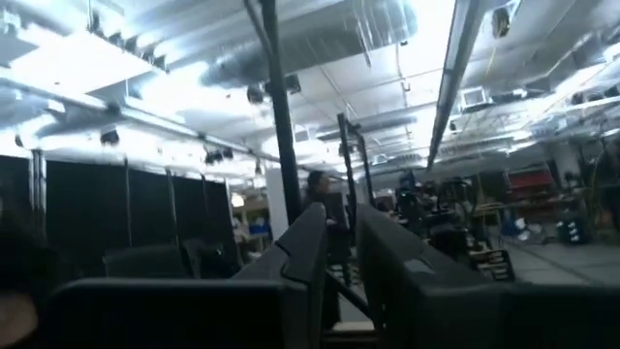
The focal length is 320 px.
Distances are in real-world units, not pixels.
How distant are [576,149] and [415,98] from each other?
2.651 metres

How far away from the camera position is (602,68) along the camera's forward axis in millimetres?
3675

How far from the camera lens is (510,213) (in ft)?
14.942

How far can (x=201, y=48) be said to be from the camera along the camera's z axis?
2.587 m

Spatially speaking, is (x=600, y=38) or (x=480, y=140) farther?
(x=480, y=140)

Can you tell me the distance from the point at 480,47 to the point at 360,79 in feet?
4.089

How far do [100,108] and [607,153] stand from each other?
6300mm

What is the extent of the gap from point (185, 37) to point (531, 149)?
4817 millimetres

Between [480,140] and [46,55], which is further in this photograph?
[480,140]

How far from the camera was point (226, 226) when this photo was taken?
11.167 ft

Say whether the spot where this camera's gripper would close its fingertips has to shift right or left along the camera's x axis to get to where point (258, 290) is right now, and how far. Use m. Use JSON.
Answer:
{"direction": "left", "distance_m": 0.017}

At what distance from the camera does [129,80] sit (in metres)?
2.793

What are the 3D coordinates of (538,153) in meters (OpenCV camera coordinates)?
(3.369, -0.307, 4.580)

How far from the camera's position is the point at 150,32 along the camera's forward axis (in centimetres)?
236.3

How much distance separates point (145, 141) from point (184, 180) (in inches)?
38.08

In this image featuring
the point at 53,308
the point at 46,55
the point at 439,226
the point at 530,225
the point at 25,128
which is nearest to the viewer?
the point at 53,308

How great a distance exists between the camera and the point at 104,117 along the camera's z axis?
2.911 m

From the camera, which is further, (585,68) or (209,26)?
(585,68)

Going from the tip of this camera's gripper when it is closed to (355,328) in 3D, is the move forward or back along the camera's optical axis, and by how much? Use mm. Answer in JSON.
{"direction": "forward", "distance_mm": 745}

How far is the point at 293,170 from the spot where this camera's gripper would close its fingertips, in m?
0.731

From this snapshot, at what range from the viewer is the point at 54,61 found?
2315mm

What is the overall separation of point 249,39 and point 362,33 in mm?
955

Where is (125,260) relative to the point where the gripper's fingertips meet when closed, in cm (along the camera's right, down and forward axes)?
(-99.6, 44.2, 156.8)

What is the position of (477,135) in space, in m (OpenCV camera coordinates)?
(2.555, -0.597, 4.755)

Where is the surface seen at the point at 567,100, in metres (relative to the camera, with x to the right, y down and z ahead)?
(3.565, -1.023, 4.297)

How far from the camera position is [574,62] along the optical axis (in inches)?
142.05

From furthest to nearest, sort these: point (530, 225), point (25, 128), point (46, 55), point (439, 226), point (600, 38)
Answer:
point (530, 225) → point (600, 38) → point (25, 128) → point (46, 55) → point (439, 226)
